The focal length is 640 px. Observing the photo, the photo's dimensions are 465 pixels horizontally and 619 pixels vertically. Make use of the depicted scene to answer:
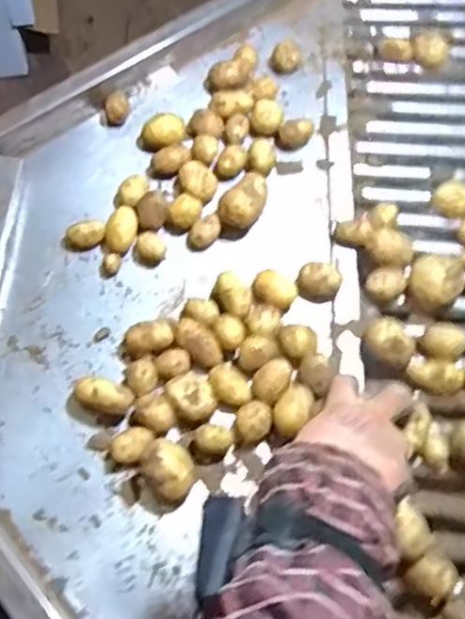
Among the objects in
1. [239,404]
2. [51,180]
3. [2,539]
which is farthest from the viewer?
[51,180]

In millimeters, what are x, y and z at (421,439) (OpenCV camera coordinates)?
(158, 107, 592)

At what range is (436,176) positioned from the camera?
0.709 metres

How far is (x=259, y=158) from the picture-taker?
69.6cm

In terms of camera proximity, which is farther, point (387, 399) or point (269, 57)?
point (269, 57)

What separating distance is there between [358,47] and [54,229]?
44.3 cm

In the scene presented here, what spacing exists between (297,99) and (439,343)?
326 millimetres

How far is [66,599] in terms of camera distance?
55.2 cm

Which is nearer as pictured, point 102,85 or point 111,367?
point 111,367

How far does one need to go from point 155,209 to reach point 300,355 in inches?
8.31

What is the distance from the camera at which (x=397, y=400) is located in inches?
21.67

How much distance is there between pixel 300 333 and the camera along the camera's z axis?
61.8 centimetres

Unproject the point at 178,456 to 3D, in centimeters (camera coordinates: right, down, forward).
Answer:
(-4.8, 12.4, 57.6)

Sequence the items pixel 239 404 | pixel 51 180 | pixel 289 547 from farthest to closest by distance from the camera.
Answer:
pixel 51 180 > pixel 239 404 > pixel 289 547

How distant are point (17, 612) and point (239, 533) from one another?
19.7 centimetres

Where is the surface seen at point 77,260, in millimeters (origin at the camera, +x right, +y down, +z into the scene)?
(-164, -52, 667)

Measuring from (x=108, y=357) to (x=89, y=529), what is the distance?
0.501ft

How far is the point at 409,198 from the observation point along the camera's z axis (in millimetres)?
705

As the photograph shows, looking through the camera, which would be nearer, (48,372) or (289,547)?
(289,547)

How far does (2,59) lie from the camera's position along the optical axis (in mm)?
1512

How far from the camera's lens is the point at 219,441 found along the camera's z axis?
0.587 m

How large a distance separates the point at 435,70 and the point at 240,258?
0.343 meters

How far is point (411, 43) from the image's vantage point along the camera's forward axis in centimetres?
75.8
